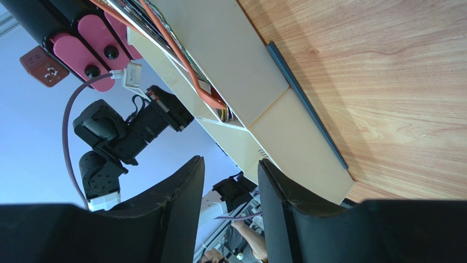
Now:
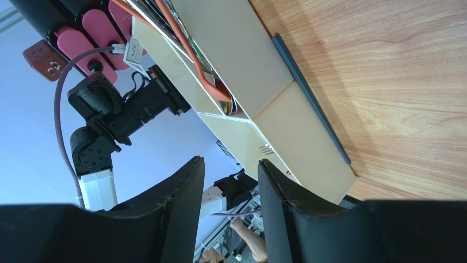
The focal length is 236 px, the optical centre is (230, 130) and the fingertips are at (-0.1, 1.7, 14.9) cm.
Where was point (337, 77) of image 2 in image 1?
[332, 86]
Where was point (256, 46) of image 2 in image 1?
[251, 54]
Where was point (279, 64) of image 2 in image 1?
[274, 71]
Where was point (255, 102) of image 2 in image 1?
[250, 111]
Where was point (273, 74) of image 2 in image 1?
[268, 81]
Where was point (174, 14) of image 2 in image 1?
[166, 26]
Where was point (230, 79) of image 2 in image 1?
[225, 89]
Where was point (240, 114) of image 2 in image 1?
[236, 122]
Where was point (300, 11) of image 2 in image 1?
[293, 21]
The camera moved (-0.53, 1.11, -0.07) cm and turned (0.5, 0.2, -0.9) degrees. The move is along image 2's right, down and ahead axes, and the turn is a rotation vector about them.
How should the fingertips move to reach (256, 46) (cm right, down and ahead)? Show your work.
Same point in image 1: (251, 54)
Lens distortion: small
Corrected for the turn = (251, 54) rotated by (-0.5, -0.2, 0.9) degrees = (251, 57)
Shift in y = 57 - 46 = 11 px
Pixels from centre = 57 - 130 = -73 px
Depth = (focal length · move down - pixels from centre · move ahead) / shift = (236 · 1.11 - (-73) · (-0.07)) / 11 = (261.96 - 5.11) / 11 = 256.85 / 11 = 23.4 cm
Right of the camera = (x - centre x) · depth / focal length = (256 - 230) · 23.4 / 236 = 2.6 cm
Down from the camera = (y - centre y) · depth / focal length = (46 - 130) · 23.4 / 236 = -8.3 cm
From the fingertips = (right, down, depth) - fingertips = (2.6, -8.3, 23.4) - (-0.1, 1.7, 14.9) = (2.7, -10.0, 8.5) cm
Between the fingers? no
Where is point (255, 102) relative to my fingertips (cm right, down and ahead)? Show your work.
Same point in image 1: (250, 111)
Lens distortion: small
Corrected for the turn = (250, 111) rotated by (-0.5, -0.2, 0.9) degrees = (249, 113)
Shift in y = 113 - 102 = 11 px
Pixels from centre = 113 - 130 = -17 px
Depth = (focal length · move down - pixels from centre · move ahead) / shift = (236 · 1.11 - (-17) · (-0.07)) / 11 = (261.96 - 1.19) / 11 = 260.77 / 11 = 23.7 cm
Right of the camera = (x - centre x) · depth / focal length = (255 - 230) · 23.7 / 236 = 2.5 cm
Down from the camera = (y - centre y) · depth / focal length = (102 - 130) · 23.7 / 236 = -2.8 cm
From the fingertips = (right, down, depth) - fingertips = (2.5, -2.8, 23.7) - (-0.1, 1.7, 14.9) = (2.6, -4.5, 8.8) cm
Between the fingers? no
